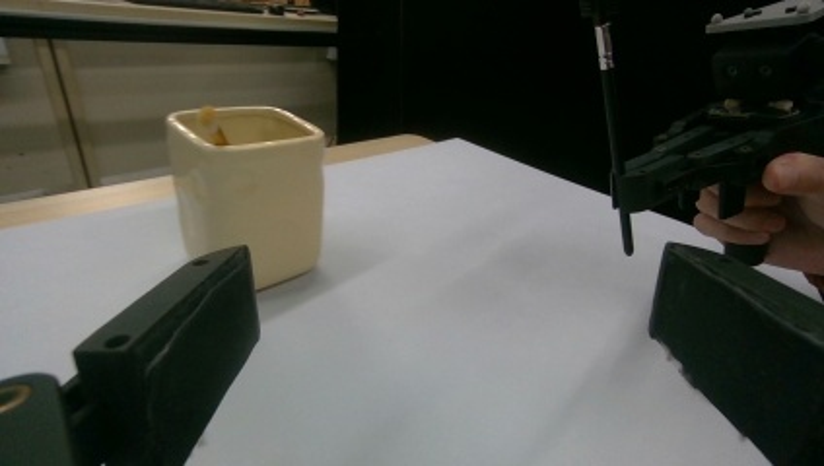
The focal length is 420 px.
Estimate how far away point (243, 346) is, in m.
0.08
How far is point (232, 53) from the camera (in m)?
1.46
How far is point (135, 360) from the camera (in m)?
0.06
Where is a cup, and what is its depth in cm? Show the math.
Location: (247, 191)
Edges: (177, 199), (323, 199)
Apparent span = 323 - 177 = 146 px
Physical span ≈ 9.5 cm
Depth = focal length · physical span / apparent span = 420 · 9.5 / 146 = 27.3 cm
